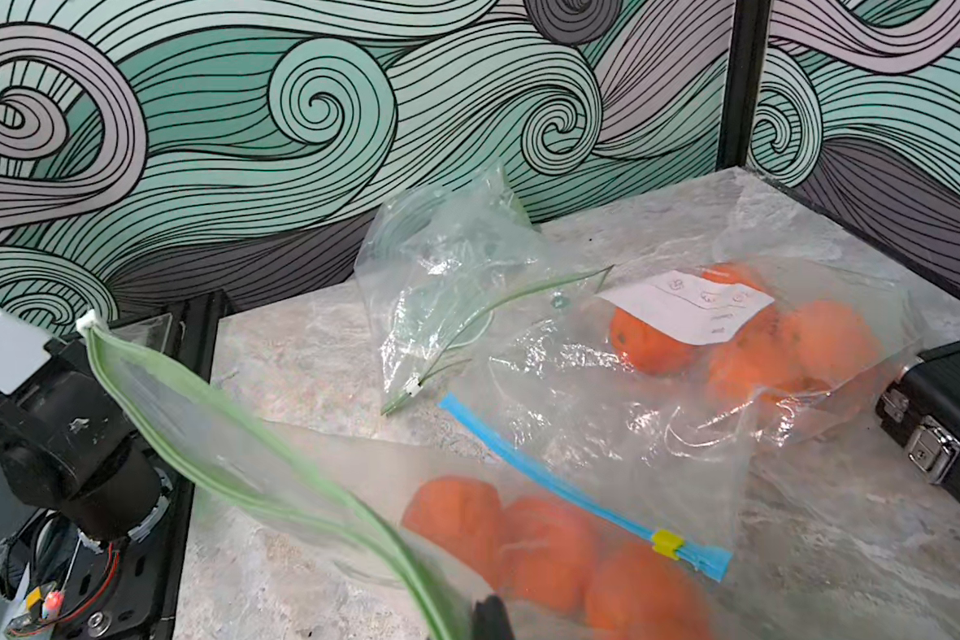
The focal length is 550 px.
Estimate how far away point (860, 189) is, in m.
0.626
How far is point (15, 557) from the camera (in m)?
0.438
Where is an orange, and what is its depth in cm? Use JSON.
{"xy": [453, 513], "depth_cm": 39.5}
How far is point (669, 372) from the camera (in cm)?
43.4
